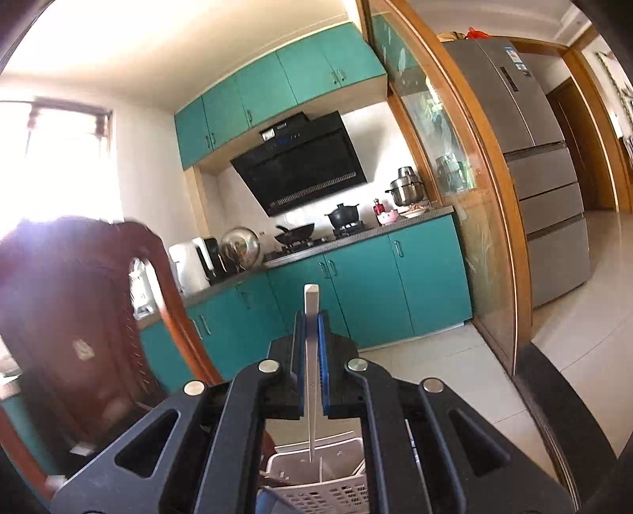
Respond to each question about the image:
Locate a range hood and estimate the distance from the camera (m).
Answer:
(305, 166), 1.767 m

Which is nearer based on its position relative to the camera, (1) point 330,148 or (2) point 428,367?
(2) point 428,367

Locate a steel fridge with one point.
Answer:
(542, 158)

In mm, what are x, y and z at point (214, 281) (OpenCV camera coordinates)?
(-523, 132, 1209)

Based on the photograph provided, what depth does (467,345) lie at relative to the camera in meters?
1.151

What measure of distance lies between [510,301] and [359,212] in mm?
1346

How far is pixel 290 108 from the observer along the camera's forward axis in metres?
1.517

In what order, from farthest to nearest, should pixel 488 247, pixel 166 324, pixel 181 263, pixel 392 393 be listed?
pixel 181 263, pixel 488 247, pixel 166 324, pixel 392 393

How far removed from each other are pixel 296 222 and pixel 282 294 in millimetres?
665

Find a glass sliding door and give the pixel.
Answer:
(455,198)

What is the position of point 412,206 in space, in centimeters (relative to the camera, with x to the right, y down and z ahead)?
(69.0, -34.8, 158.7)

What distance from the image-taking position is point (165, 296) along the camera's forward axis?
0.341 meters

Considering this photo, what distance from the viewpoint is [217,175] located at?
7.200ft

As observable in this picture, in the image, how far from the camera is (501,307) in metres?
0.867

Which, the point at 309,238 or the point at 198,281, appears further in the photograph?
the point at 309,238

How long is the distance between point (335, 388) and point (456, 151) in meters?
1.234

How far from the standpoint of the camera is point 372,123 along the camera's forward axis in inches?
70.84

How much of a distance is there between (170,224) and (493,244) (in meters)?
1.966

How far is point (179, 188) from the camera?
1733mm

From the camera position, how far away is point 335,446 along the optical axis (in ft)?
0.885

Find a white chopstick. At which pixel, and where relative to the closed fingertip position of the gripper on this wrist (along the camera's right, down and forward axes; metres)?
(311,356), offset (-0.002, 0.014, -0.012)
